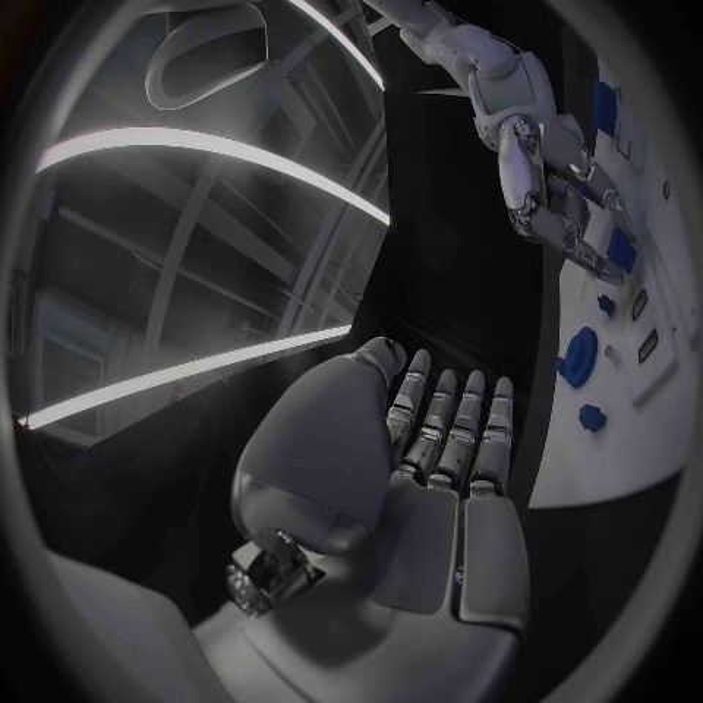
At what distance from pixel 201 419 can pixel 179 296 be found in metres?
1.629

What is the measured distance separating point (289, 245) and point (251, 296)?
72.6cm

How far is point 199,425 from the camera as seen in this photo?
547 mm

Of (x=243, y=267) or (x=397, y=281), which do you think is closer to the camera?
(x=397, y=281)

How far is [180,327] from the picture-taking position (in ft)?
5.277

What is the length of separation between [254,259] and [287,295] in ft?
2.145

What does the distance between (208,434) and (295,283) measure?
230.8cm

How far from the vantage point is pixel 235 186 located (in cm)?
157.5

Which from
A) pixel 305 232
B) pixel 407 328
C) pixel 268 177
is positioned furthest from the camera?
pixel 305 232

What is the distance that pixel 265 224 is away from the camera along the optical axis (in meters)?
2.025

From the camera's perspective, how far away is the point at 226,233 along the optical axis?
64.41 inches

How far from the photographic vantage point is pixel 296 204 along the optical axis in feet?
7.341

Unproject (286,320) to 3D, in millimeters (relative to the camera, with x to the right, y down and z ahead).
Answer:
(-963, -366, 2701)

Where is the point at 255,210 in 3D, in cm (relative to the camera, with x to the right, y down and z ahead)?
(-110.5, -126.6, 185.8)

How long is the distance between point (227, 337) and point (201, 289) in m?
0.583

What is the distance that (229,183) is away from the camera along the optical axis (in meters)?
1.514

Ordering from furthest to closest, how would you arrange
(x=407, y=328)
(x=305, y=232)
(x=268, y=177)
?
(x=305, y=232), (x=268, y=177), (x=407, y=328)

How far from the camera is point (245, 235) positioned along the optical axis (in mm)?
1806

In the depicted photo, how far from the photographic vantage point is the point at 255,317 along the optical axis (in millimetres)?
2298

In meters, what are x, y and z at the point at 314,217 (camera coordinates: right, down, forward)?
(-0.570, -1.501, 2.519)

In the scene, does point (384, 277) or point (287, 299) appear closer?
point (384, 277)

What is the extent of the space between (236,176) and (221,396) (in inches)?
75.51
